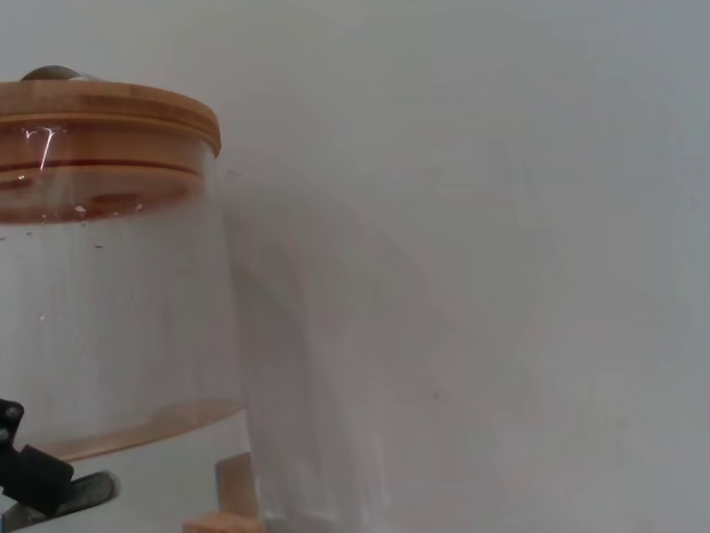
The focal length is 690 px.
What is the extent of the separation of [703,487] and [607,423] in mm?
52

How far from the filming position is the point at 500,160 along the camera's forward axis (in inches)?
14.43

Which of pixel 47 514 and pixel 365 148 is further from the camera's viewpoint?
pixel 365 148

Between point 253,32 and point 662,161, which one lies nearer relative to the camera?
point 662,161

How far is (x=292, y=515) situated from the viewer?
41.3 cm

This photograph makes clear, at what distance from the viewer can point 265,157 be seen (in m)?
0.414

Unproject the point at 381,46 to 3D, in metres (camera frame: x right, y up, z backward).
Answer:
(0.015, 0.123, -0.389)

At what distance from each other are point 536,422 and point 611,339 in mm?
58

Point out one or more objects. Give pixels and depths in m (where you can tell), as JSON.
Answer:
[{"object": "glass dispenser", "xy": [106, 311]}, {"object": "small chrome faucet", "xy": [78, 494], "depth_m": 0.276}, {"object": "round wooden lid", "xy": [100, 128], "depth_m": 0.277}]

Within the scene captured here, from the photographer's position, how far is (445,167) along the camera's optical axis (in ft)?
1.235

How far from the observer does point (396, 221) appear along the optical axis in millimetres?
386

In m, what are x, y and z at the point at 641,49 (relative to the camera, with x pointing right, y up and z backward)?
(0.142, 0.107, -0.343)

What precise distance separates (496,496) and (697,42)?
0.822ft

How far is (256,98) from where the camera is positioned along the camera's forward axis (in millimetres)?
416

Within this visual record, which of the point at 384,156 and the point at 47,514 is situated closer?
the point at 47,514

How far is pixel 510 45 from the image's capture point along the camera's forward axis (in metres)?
0.364

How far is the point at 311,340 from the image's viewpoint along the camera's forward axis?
1.332ft

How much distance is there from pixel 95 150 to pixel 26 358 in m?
0.086
